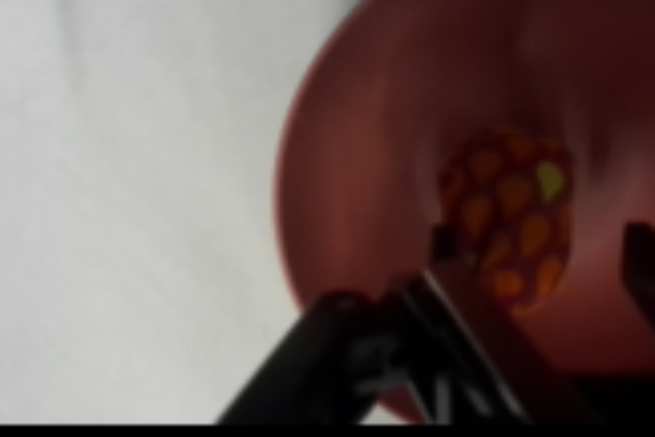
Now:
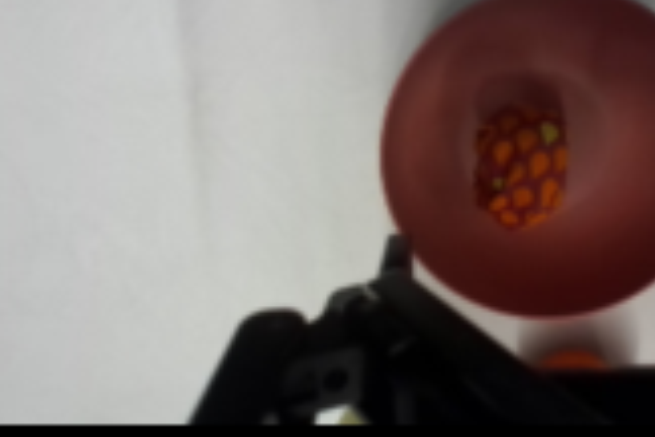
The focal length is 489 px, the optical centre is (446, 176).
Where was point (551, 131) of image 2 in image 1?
[554, 178]
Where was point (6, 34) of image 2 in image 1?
out of view
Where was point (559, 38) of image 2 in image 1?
[565, 18]
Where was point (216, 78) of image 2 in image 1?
[49, 82]
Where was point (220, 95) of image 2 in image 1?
[58, 106]
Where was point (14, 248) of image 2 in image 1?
out of view
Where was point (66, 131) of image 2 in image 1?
out of view
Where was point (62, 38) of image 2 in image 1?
out of view
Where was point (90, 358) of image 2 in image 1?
out of view
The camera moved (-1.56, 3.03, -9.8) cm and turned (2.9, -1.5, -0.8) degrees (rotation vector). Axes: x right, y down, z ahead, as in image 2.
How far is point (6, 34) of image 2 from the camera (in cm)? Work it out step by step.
Same point in image 1: out of view, so can't triangulate
Estimated depth ≈ 31.2 cm
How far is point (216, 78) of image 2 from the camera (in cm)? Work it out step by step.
Same point in image 1: (49, 82)
Lens distortion: small
Corrected for the turn = (49, 82) rotated by (-2.9, 1.5, 0.8) degrees = (74, 104)
Shift in x = 74 − 216 = -142 px
Pixels from centre = 74 − 446 = -372 px
Depth = (focal length × move right − pixels from centre × move ahead) ÷ shift = (489 × (-1.56) − (-372) × (-9.8)) ÷ (-142) = (-762.84 − 3645.6) ÷ (-142) = -4408.44 ÷ (-142) = 31.0 cm
